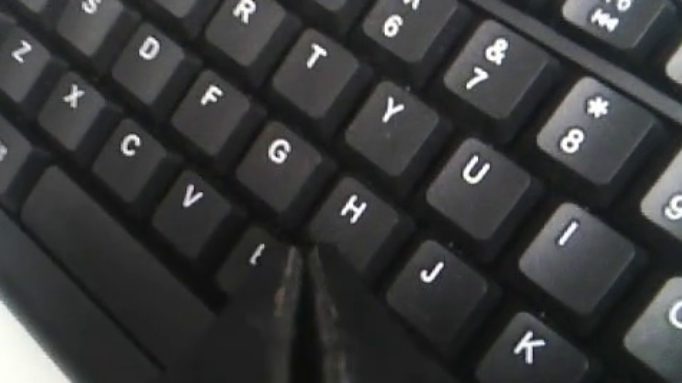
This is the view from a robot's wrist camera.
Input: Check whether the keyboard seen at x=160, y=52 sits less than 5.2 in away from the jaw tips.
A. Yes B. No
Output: A
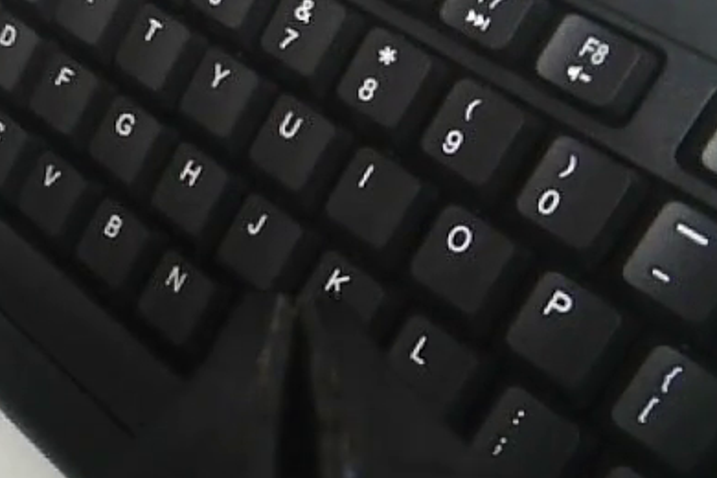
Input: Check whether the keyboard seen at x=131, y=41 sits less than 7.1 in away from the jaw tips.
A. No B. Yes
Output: B
